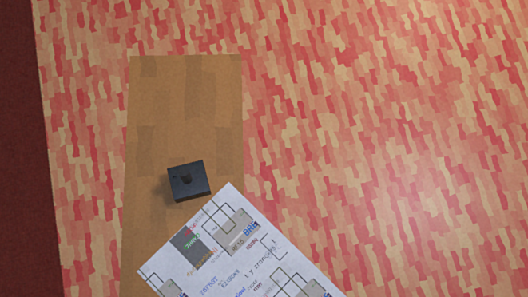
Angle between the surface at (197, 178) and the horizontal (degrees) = 0
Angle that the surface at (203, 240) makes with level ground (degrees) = 0
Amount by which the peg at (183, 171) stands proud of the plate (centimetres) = 5
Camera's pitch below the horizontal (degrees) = 72
